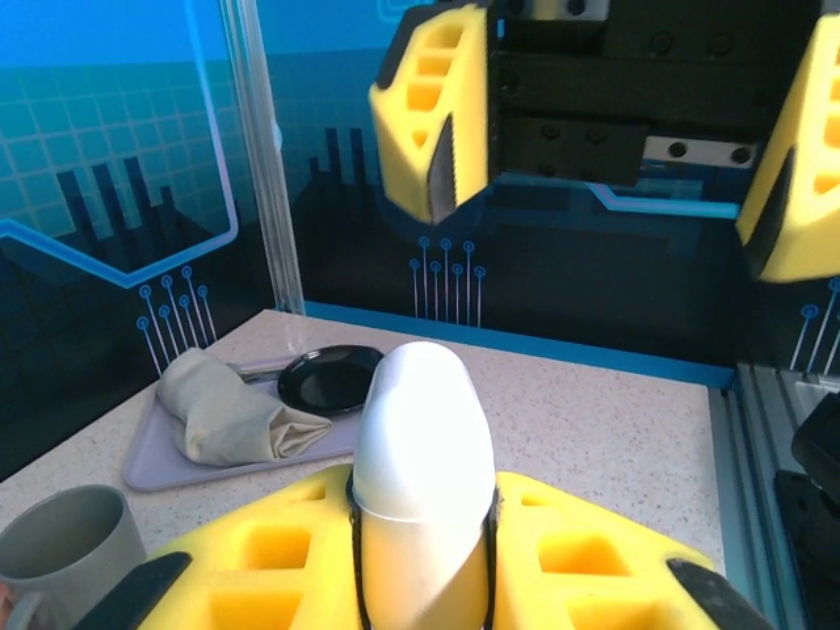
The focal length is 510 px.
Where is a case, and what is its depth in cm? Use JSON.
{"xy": [420, 446], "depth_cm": 6.9}
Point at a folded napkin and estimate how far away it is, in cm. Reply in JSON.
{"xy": [223, 420], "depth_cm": 58.1}
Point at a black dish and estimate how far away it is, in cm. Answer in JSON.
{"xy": [327, 378], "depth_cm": 67.5}
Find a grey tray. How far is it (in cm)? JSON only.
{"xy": [147, 461], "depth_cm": 56.3}
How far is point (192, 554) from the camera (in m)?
0.062
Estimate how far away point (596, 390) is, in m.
0.646
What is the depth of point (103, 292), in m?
0.635
